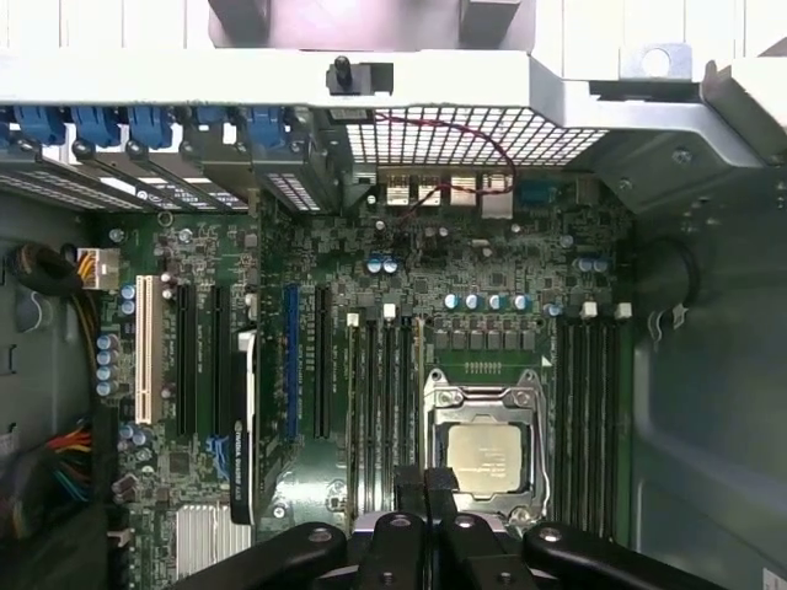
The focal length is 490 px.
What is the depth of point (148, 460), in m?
0.292
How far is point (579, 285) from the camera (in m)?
0.293
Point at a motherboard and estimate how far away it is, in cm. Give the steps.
Pixel: (315, 355)
Opposite edges: (103, 404), (629, 361)
Span in pixels = sqrt((629 - 103)^2 + (404 - 361)^2) = 528 px
True span: about 31.7 cm
Distance = focal length * true span / span in pixels = 490 * 31.7 / 528 = 29.4 cm
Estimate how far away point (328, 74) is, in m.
0.142
